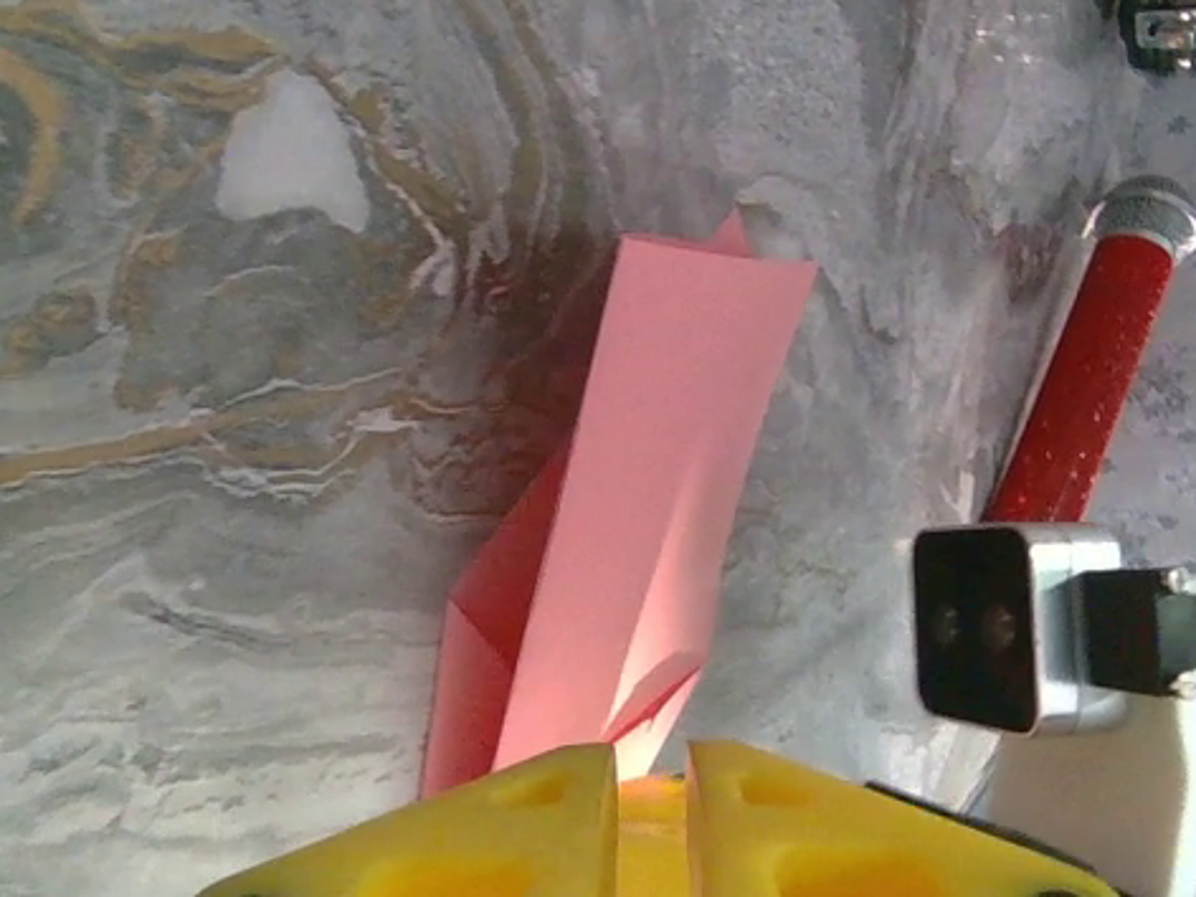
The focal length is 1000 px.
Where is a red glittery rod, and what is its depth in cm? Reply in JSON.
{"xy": [1146, 219], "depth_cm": 49.5}
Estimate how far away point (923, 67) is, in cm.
27.9
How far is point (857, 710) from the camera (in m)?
0.360
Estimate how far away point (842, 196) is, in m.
0.251
